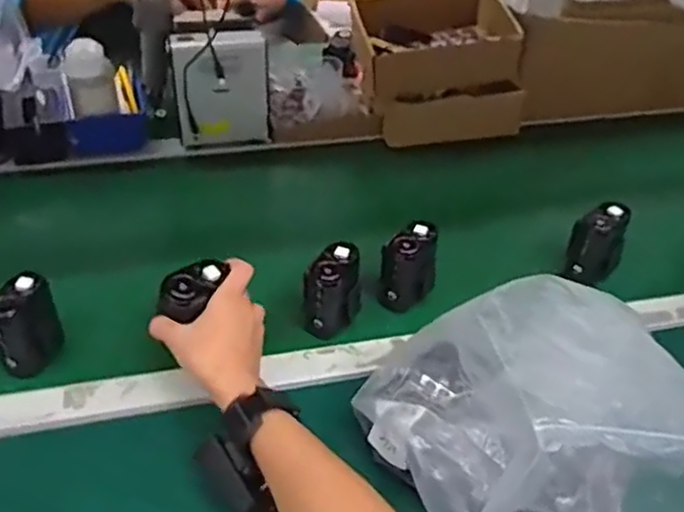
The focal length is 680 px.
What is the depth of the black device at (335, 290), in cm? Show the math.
Edge pixels: (331, 243), (331, 337)
Actual span ~ 9.7 cm
Span in the image = 337 - 243 = 94 px
Distance from the camera = focal length * actual span / span in the image = 680 * 9.7 / 94 = 70.2 cm
